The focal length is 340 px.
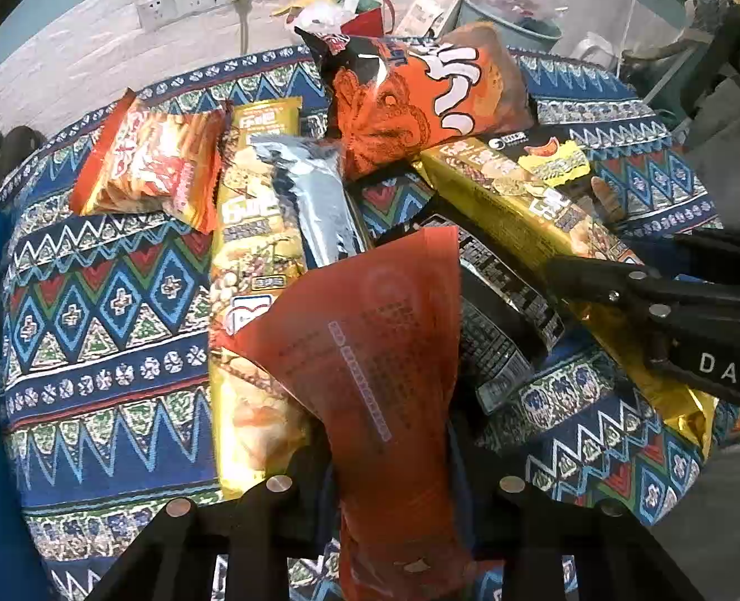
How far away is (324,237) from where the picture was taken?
0.134m

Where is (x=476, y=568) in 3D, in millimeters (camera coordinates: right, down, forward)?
(39, 100, 95)

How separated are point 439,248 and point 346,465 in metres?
0.078

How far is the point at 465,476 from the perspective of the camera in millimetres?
77

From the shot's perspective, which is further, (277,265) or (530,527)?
(277,265)

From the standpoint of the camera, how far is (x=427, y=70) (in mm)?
151

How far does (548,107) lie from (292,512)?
330mm

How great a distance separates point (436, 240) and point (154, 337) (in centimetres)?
14.6

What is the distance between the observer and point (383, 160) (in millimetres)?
177

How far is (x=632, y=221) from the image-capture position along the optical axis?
0.211 meters

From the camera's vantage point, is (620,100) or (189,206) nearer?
(189,206)

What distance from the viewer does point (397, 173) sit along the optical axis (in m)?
0.205

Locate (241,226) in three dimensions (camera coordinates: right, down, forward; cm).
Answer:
(-5.8, -3.4, 14.5)

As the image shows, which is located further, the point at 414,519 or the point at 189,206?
the point at 189,206

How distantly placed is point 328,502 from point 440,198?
0.534 ft

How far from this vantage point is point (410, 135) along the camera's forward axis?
0.548 feet

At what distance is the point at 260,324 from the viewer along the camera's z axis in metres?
0.107

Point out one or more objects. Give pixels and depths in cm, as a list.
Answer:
- red packet (390,379): 9.9 cm
- patterned tablecloth (105,311): 15.0 cm
